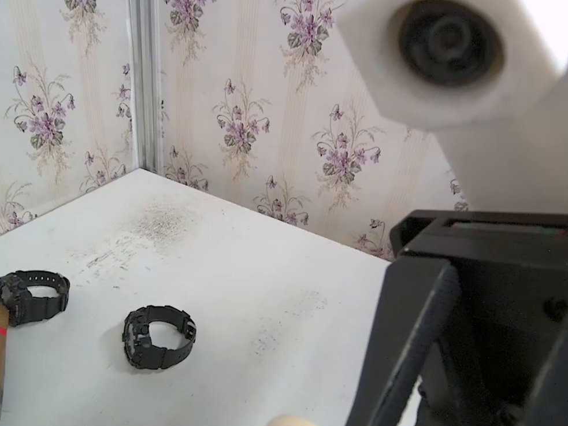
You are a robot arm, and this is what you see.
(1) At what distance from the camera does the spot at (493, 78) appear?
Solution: From the lens, the spot at (493, 78) is about 7.4 centimeters away.
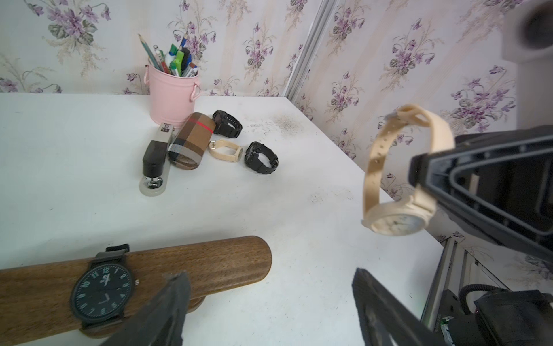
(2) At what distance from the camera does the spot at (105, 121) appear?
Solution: From the lens, the spot at (105, 121) is about 38.5 centimeters away.
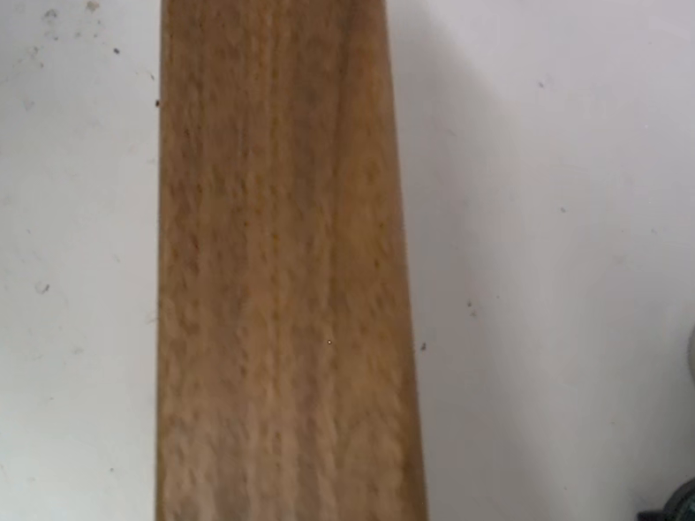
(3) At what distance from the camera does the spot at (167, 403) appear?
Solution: From the lens, the spot at (167, 403) is about 10.6 centimeters away.
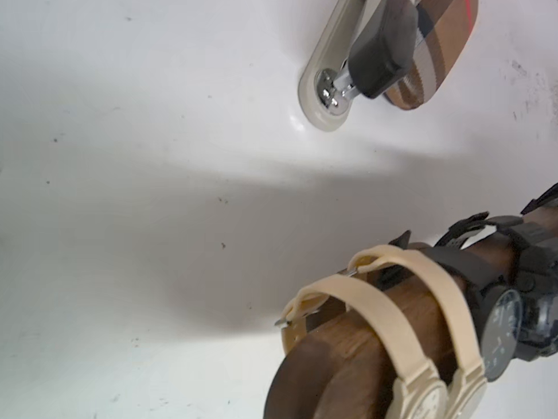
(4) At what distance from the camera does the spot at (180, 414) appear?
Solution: From the lens, the spot at (180, 414) is about 16.8 centimeters away.
